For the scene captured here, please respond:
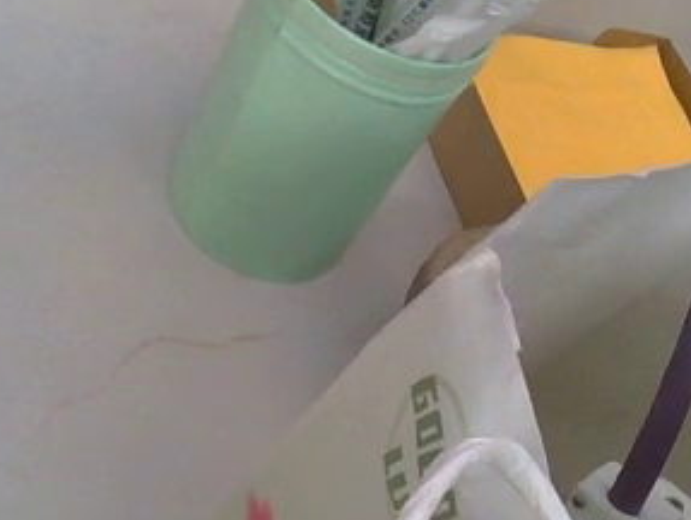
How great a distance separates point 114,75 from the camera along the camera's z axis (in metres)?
0.53

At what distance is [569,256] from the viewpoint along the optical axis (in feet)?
0.69

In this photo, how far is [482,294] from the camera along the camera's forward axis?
162 millimetres

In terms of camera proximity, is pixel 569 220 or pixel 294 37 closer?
pixel 569 220

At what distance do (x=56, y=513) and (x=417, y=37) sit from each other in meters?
0.23

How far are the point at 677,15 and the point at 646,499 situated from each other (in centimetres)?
65.6

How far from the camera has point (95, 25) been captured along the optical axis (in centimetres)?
54.2

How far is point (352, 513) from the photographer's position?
0.612 ft

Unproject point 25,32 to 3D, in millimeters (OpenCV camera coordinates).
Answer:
(-170, -120, 516)

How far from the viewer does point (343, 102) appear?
1.293 feet

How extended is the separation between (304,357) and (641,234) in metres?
0.27

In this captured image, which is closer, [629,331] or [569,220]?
[569,220]

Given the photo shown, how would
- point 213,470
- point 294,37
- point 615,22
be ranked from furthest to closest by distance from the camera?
point 615,22 → point 213,470 → point 294,37

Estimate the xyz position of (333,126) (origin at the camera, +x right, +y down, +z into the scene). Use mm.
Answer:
(-5, -55, 405)

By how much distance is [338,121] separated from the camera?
402 mm

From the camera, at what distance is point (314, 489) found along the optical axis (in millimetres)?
201

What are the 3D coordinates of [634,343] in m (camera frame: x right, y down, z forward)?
(0.078, 0.023, 0.254)

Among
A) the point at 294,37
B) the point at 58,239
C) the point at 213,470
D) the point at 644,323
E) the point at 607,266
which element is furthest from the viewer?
the point at 58,239

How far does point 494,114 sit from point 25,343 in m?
0.31

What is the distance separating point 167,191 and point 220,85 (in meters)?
0.08

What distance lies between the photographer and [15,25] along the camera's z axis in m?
0.52

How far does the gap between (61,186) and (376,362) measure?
32.4 cm

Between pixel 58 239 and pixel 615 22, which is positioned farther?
pixel 615 22
